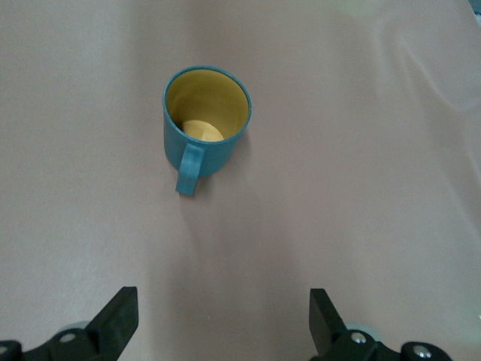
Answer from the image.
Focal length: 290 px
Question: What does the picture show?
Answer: Seen from above, a blue mug with a yellow inside sits on a light, slightly wrinkled surface, with two black gripper fingers at the bottom edge.

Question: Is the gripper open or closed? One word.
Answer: Open

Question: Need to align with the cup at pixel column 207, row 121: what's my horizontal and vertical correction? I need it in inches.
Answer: left: 1.3 inches and up: 4.7 inches

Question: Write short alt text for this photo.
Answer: A blue mug with a yellow interior stands on a pale surface in front of black gripper fingers.

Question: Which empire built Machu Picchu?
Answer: The Inca Empire built Machu Picchu in the 15th century.

